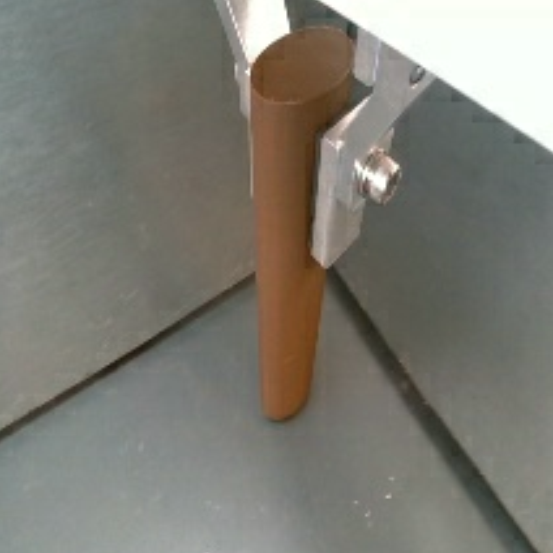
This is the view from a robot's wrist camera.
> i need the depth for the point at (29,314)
22.7 cm
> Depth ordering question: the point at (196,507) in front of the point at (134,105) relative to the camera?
yes
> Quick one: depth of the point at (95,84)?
23.3 cm
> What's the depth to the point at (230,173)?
26.5 cm
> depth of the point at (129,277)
24.5 cm
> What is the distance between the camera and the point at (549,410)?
18.7 cm
